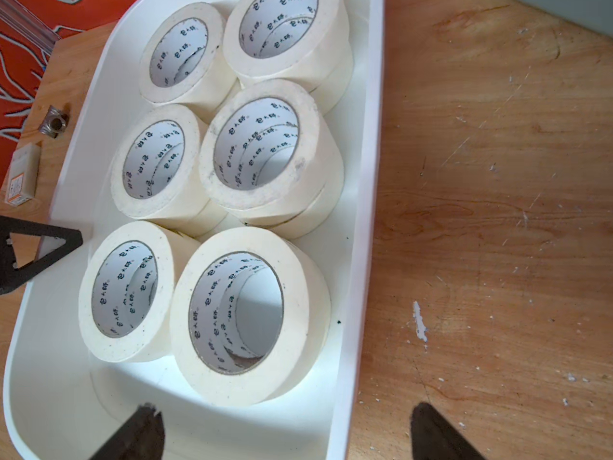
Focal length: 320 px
What distance is the spot at pixel (102, 69) from the camera at?
(1) 0.361 m
(2) 0.141 m
(3) 0.578 m
(4) 0.225 m
-> (1) 0.361 m
what's the real distance the spot at pixel (219, 128) to the spot at pixel (574, 406)
(1) 0.076 m
(2) 0.618 m
(3) 0.152 m
(4) 0.307 m
-> (4) 0.307 m
How far do you reckon the spot at pixel (554, 98) is from the spot at pixel (113, 141)?
(1) 0.428 m
(2) 0.919 m
(3) 1.972 m
(4) 4.231 m
-> (1) 0.428 m
Not the pixel distance, the real one: how far is the spot at pixel (102, 69) from the spot at pixel (354, 359)?
(1) 0.185 m
(2) 0.400 m
(3) 0.085 m
(4) 0.866 m
-> (2) 0.400 m
Of the spot at pixel (574, 406) and the spot at pixel (219, 128), which is a longer way from the camera?
(1) the spot at pixel (574, 406)
(2) the spot at pixel (219, 128)
-> (2) the spot at pixel (219, 128)
How much distance separates the camera from the spot at pixel (354, 359)?
(1) 0.336 m
(2) 0.166 m
-> (2) 0.166 m
What's the camera's distance to the spot at pixel (554, 98)?
(1) 0.474 m
(2) 0.154 m
(3) 0.832 m
(4) 0.271 m
-> (4) 0.271 m
What's the depth to the spot at pixel (175, 2)?
(1) 1.460 m
(2) 0.745 m
(3) 2.862 m
(4) 0.380 m
-> (4) 0.380 m
